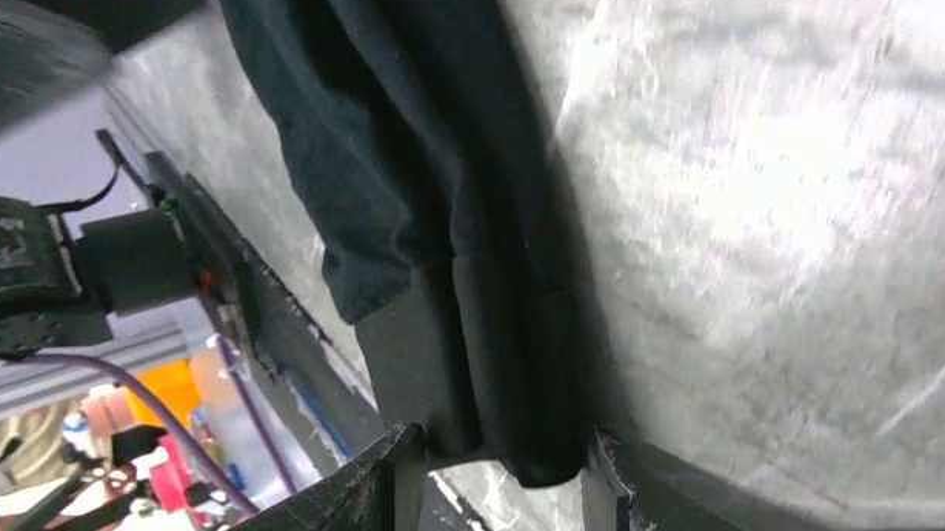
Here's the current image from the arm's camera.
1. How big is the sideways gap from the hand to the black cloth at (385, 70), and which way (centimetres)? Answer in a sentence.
Compared with the fingertips, the black cloth at (385, 70) sits off to the side by 2.5 cm to the left.
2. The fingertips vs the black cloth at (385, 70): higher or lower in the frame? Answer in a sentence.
In the frame, the fingertips appear lower than the black cloth at (385, 70).
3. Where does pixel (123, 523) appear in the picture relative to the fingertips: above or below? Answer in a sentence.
In the picture, pixel (123, 523) is below the fingertips.
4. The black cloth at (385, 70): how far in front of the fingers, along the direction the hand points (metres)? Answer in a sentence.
Moving straight along its axis, the tool tip reaches the level of the black cloth at (385, 70) after 0.053 m.
